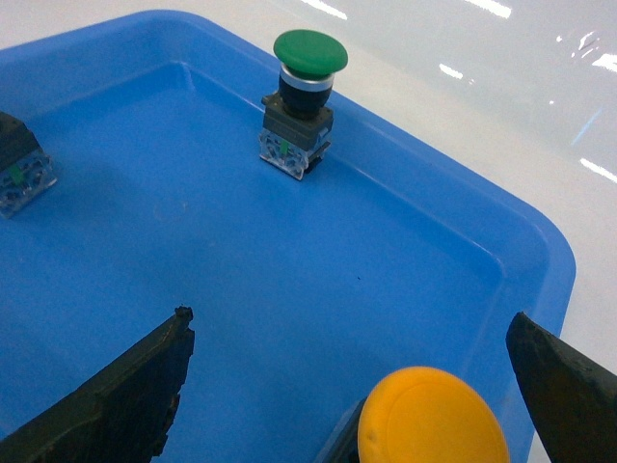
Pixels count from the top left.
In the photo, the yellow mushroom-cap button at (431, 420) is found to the right of the gripper.
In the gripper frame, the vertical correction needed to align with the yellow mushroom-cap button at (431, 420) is 13 mm down.
